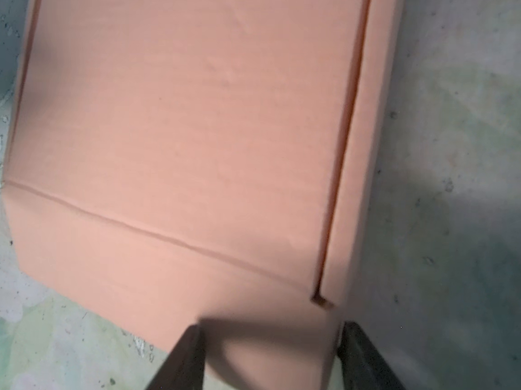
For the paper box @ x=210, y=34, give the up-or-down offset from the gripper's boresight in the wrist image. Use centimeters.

7.8 up

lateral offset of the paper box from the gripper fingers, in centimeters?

1.6 left

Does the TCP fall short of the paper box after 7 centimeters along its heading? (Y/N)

N.

